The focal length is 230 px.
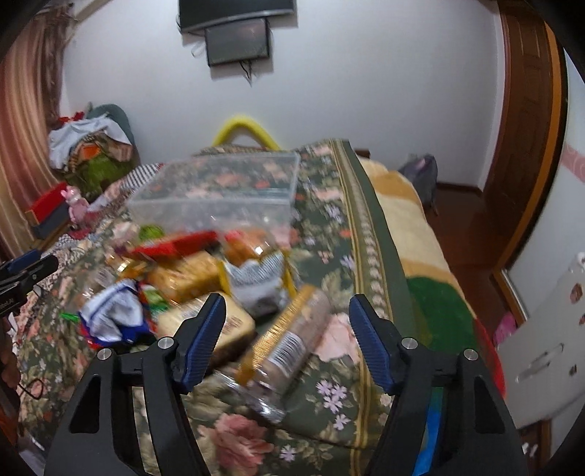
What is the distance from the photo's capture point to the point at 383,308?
0.688 feet

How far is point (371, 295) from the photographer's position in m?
0.224

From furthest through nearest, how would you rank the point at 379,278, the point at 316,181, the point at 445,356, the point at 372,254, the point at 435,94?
1. the point at 435,94
2. the point at 316,181
3. the point at 372,254
4. the point at 379,278
5. the point at 445,356

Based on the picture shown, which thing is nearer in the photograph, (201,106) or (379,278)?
(379,278)

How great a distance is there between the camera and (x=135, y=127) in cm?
129.7

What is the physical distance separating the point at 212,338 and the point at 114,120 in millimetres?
1863

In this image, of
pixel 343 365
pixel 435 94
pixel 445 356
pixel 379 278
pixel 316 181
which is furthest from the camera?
pixel 435 94

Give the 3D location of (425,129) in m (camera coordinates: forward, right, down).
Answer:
(1.288, 1.039, -0.849)

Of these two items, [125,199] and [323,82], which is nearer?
[125,199]

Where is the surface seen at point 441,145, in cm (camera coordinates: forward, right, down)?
(134.9, 123.1, -77.1)

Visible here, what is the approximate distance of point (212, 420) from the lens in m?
0.134

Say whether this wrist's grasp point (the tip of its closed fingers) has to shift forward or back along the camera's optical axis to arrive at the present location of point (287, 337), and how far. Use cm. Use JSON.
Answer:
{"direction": "forward", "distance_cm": 3.2}

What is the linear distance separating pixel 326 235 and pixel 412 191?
0.253 metres

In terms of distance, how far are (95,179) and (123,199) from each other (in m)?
0.615

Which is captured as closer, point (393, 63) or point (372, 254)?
point (372, 254)

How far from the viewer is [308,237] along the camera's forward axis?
308mm

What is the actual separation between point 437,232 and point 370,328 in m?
1.453

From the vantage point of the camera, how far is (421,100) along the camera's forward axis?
1143 mm

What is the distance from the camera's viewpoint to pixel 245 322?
0.177m

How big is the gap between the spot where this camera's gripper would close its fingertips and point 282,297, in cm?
8.6

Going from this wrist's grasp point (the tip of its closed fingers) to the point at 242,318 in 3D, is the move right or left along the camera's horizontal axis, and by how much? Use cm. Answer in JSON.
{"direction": "left", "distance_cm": 3.8}

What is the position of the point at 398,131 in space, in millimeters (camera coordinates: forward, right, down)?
(1332, 811, -803)

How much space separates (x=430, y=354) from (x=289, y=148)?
62.06 inches

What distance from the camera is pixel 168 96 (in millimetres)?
1179

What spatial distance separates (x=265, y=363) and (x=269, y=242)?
0.129m

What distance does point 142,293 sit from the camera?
0.689ft

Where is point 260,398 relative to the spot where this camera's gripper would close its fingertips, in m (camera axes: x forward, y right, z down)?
(0.002, -0.019, 0.072)
